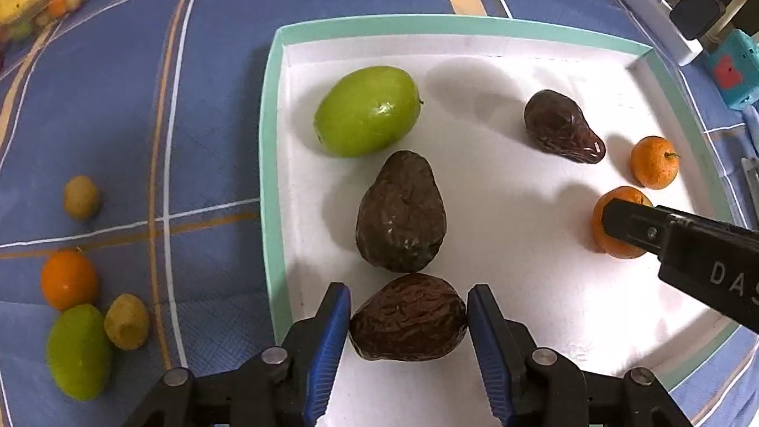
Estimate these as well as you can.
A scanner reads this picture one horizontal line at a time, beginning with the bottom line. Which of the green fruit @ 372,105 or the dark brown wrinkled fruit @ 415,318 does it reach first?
the dark brown wrinkled fruit

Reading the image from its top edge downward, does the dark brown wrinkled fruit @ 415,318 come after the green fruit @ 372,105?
yes

